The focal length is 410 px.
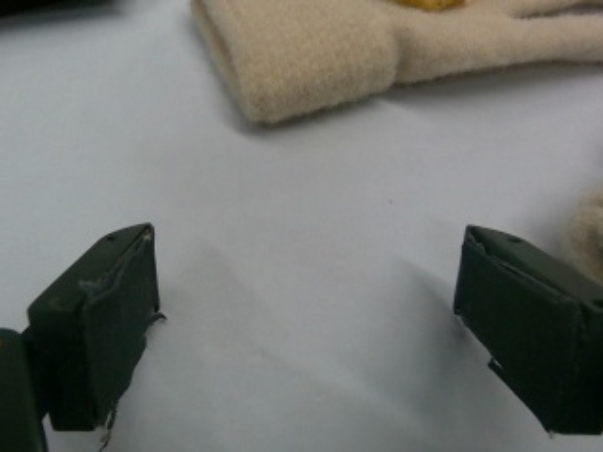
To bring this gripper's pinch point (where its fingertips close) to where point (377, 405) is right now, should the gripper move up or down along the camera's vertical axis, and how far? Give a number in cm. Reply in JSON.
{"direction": "down", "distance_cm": 3.6}

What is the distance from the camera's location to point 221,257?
0.112 m

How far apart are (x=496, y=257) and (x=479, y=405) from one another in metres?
0.042

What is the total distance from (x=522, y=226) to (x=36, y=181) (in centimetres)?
14.7

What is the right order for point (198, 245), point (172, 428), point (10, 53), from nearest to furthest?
point (172, 428)
point (198, 245)
point (10, 53)

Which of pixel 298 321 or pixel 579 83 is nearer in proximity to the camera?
pixel 298 321

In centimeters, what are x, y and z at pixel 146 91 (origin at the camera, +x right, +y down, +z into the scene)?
(-5.4, -4.7, 13.9)

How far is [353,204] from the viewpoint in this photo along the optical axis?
12.5 centimetres

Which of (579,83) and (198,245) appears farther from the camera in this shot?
(579,83)

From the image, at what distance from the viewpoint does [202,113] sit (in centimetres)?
13.6

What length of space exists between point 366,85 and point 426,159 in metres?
0.031

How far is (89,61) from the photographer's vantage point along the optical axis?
0.144 m

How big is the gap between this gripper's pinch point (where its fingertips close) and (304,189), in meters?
0.022

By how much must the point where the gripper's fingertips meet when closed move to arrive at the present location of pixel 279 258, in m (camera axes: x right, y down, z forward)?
(-0.007, 0.003, 0.001)

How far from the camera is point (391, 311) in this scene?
109 millimetres

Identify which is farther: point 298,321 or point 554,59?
point 554,59

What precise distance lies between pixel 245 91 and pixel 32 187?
70 millimetres

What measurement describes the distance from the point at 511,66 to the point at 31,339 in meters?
0.177

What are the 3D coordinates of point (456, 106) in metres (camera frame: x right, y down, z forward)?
(0.055, -0.043, 0.149)

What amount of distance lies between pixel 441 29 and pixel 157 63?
0.099m

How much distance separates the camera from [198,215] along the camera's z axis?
117 mm

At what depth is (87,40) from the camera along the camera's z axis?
149 mm

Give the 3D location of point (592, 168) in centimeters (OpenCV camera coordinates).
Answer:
(9.6, -1.9, 14.1)

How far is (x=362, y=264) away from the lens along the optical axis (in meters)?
0.115

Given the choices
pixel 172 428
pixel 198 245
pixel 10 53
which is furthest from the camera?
pixel 10 53

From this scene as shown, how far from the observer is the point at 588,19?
0.493ft

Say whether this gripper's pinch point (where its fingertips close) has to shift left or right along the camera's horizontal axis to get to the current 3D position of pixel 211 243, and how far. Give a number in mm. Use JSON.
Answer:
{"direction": "left", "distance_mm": 26}
